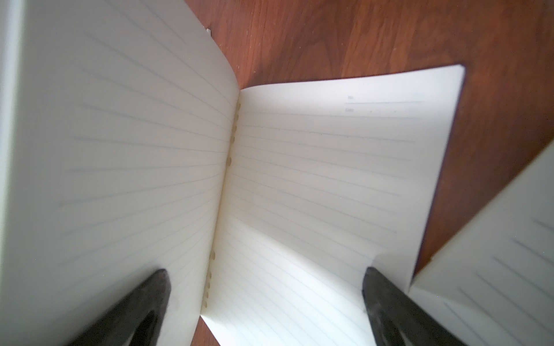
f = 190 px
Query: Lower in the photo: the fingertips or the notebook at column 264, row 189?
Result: The fingertips are lower in the photo.
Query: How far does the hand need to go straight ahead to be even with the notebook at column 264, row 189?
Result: Estimated 0.064 meters.
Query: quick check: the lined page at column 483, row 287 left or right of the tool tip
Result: Right, that's it.
